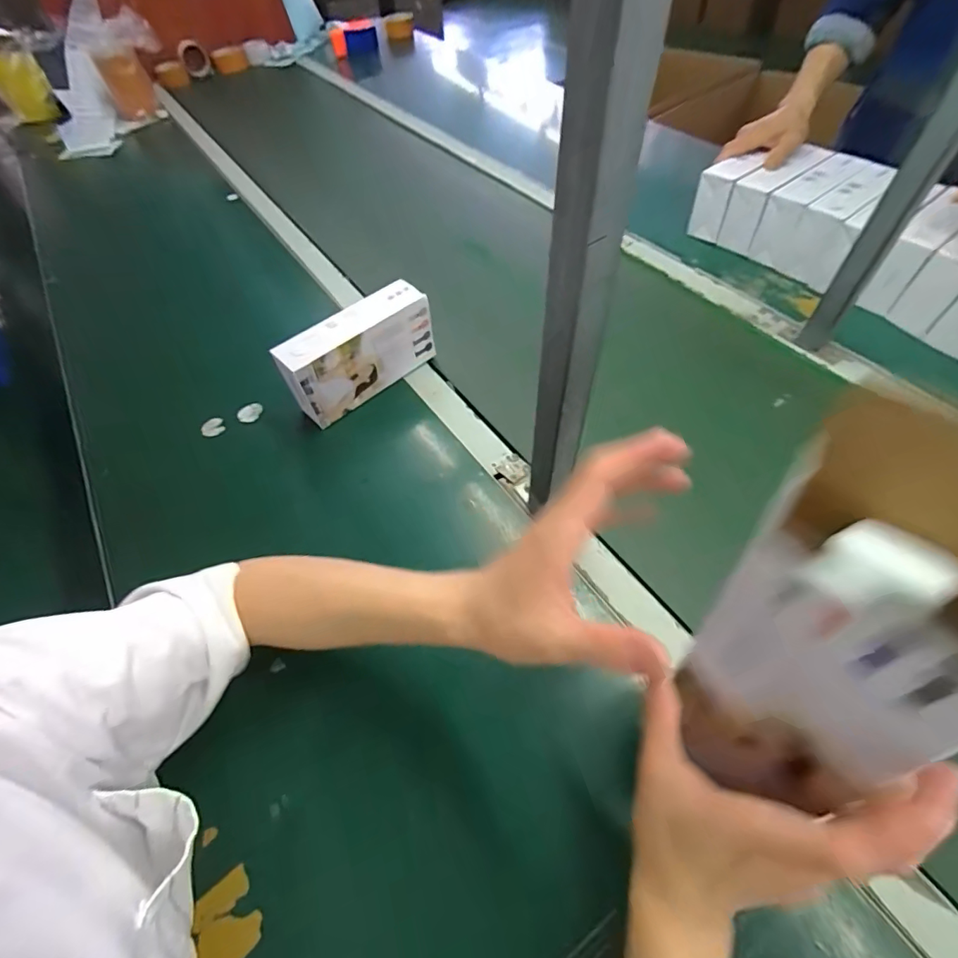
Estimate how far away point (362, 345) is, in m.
0.594
